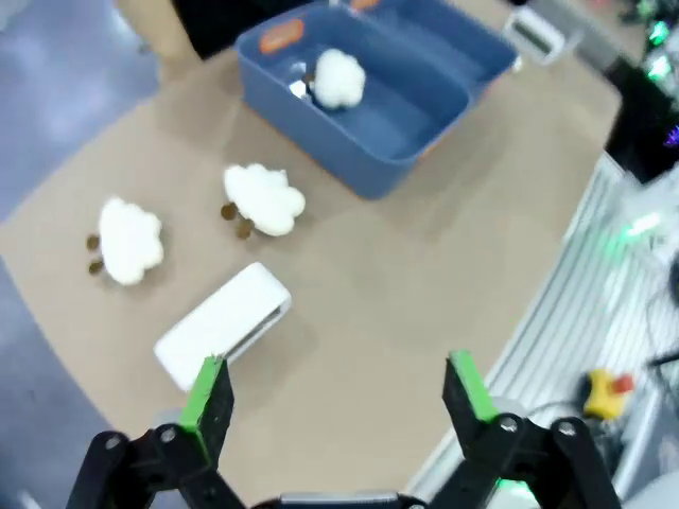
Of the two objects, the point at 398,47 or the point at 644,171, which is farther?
the point at 644,171

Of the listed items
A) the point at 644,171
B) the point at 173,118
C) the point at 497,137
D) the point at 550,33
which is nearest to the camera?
the point at 173,118

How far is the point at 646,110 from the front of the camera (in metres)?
1.293

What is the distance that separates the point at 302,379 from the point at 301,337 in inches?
1.76

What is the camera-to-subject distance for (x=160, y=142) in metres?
0.463

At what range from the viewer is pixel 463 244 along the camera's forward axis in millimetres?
482

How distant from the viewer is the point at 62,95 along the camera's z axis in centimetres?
146.8

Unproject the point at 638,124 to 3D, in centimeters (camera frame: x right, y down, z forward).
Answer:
(145.7, -66.1, 138.2)

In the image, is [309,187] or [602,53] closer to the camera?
[309,187]

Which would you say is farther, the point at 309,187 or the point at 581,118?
the point at 581,118

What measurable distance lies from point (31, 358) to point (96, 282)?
1158mm

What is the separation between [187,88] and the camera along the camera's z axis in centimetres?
50.4

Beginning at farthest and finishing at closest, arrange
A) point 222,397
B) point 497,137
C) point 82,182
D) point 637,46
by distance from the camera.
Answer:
point 637,46
point 497,137
point 82,182
point 222,397

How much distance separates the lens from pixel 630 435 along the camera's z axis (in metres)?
0.549

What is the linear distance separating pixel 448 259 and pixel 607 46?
1720mm

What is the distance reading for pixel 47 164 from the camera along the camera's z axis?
1338mm

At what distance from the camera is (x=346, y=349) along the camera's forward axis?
0.410 metres

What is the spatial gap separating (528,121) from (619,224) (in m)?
0.388

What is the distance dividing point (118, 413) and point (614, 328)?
2.821 ft

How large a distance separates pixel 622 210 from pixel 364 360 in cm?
78.1

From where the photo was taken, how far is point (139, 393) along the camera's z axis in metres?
0.354

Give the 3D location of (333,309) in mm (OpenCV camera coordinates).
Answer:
(-6, 54, 424)

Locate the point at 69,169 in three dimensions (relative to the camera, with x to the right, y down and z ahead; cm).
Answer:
(-37.0, -12.5, 42.6)
